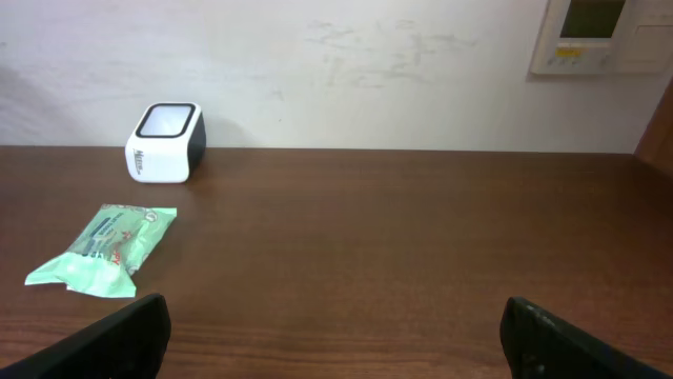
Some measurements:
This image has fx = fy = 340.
Input: Could you estimate how far the translucent teal packet located at x=101, y=259 is from the camera, in centimetres?
Output: 30.5
Input: Is the translucent teal packet located at x=101, y=259 rightward of where the gripper currently is?
Output: no
